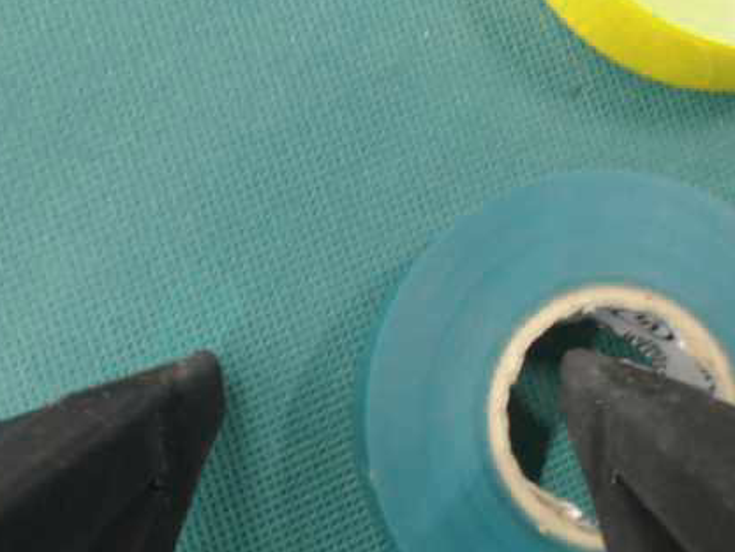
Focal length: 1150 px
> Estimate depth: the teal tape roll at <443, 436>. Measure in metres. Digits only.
0.155
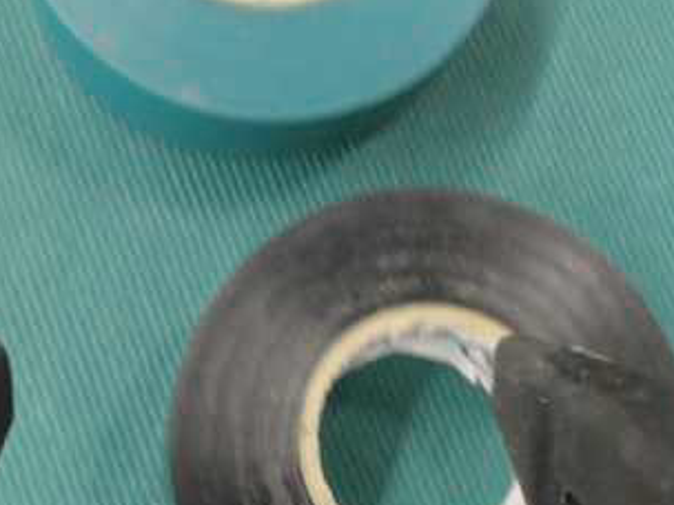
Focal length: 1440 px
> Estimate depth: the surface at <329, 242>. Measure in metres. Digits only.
0.192
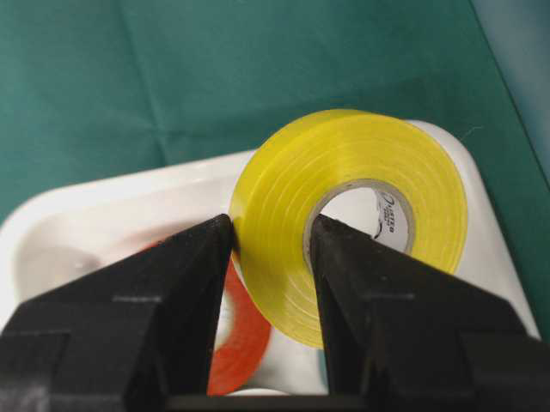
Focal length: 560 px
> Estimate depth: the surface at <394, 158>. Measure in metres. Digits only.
0.139
